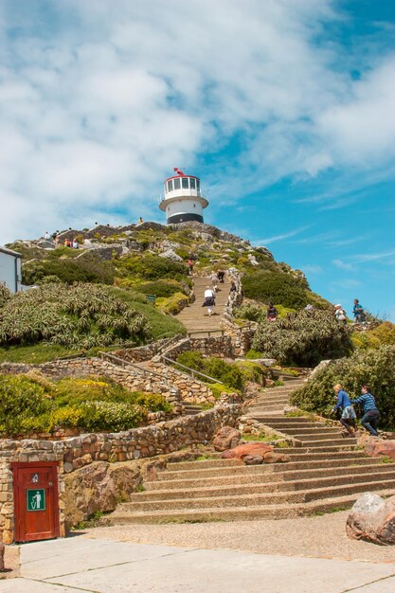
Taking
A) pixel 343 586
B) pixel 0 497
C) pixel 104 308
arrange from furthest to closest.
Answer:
pixel 104 308 → pixel 0 497 → pixel 343 586

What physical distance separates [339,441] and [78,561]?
30.4 feet

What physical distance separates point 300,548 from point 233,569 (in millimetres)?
1438

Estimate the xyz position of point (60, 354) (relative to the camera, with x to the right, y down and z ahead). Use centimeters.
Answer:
(-495, 210, 2250)

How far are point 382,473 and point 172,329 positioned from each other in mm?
13983

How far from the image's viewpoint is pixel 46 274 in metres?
40.5

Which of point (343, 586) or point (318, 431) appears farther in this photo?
point (318, 431)

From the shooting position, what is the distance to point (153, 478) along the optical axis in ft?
44.7

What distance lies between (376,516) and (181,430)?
24.4 ft

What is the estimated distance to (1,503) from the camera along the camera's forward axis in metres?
10.5

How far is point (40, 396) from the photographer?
48.9 ft

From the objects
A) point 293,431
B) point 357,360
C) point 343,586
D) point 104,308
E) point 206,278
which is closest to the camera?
point 343,586

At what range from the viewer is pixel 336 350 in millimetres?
26578

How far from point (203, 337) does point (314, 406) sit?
7.50m

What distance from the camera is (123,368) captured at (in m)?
20.7

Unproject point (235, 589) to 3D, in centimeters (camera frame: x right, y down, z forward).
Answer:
(38, 298, 633)

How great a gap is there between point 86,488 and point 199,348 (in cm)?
1290

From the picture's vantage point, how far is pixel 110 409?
48.3 feet

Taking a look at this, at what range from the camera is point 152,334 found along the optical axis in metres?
25.9

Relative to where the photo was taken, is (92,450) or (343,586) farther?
(92,450)

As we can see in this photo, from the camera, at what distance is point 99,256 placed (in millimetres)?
53625

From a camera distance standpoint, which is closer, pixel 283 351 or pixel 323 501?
pixel 323 501

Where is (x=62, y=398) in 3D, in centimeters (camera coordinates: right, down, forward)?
(-339, 255, 1561)
